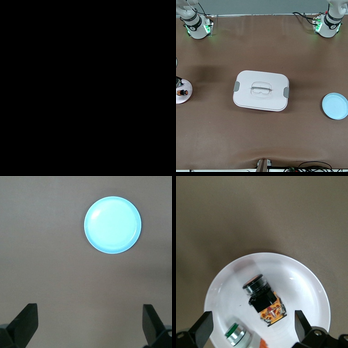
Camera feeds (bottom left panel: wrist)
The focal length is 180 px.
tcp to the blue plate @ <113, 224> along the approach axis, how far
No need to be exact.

44 centimeters.

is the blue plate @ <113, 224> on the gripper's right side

Yes.

